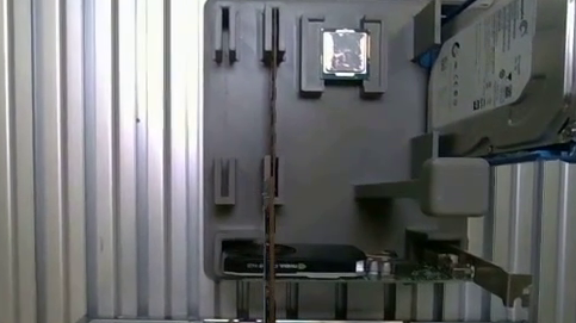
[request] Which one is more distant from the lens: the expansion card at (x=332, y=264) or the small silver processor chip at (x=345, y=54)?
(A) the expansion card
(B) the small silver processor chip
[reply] (B) the small silver processor chip
